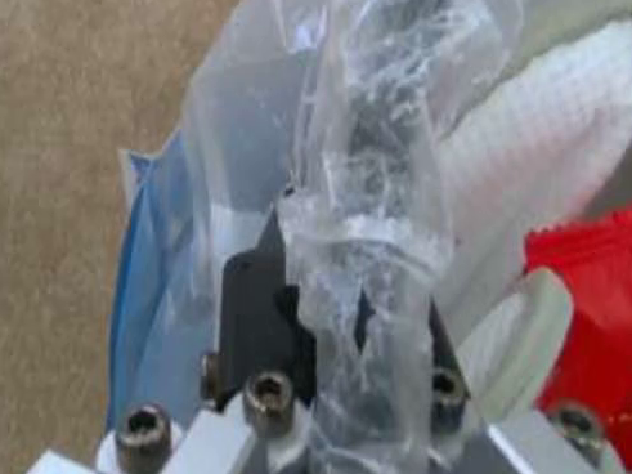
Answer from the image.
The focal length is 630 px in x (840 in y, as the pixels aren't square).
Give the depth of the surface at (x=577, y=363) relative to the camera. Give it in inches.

Maybe 6.0 in.

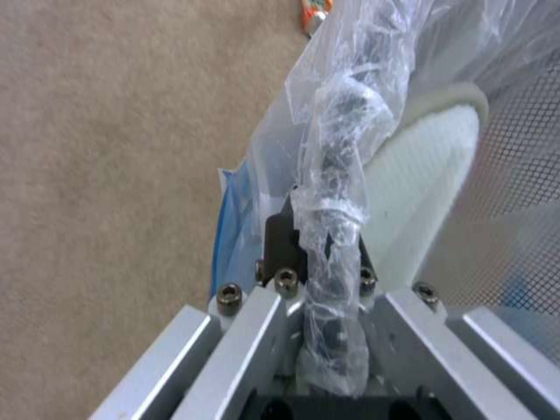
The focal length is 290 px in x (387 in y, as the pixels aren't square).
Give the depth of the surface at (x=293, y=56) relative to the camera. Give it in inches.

Maybe 19.6 in.

